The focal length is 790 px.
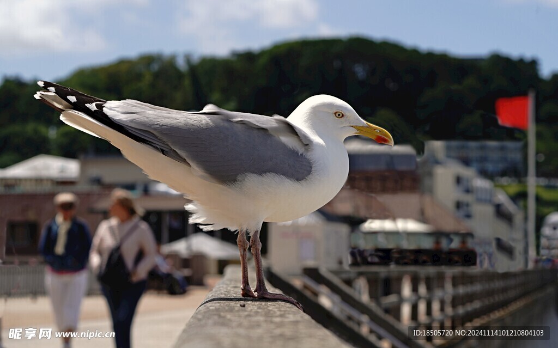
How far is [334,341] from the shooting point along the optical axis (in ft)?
6.19

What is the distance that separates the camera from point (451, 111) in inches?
230

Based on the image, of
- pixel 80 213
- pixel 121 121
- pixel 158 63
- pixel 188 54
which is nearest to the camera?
pixel 121 121

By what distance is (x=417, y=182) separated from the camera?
18.7ft

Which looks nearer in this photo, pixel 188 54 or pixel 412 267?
pixel 412 267

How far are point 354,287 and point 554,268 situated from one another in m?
33.1

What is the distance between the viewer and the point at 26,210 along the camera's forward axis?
3578 cm

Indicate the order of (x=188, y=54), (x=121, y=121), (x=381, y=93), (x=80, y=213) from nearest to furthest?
(x=121, y=121) < (x=381, y=93) < (x=188, y=54) < (x=80, y=213)

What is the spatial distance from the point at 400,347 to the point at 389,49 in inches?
196

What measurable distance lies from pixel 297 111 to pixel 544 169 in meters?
12.7

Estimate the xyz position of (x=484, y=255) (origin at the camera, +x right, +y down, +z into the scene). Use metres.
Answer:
(1.76, 0.70, 6.77)

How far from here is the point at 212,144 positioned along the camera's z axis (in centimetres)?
316

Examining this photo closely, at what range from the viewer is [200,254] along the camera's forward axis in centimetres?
2725

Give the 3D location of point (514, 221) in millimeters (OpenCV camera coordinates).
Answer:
(2903, 592, 9773)

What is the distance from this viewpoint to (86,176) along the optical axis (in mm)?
56938

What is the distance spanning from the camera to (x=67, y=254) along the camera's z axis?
807 centimetres

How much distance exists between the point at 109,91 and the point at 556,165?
607 inches

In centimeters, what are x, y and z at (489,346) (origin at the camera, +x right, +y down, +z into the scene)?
(312, 255, 1172)

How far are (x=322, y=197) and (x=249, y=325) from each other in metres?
1.04

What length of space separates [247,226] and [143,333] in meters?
8.12

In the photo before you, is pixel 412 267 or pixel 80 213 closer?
pixel 412 267

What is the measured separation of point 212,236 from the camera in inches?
1572

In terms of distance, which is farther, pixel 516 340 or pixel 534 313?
pixel 534 313
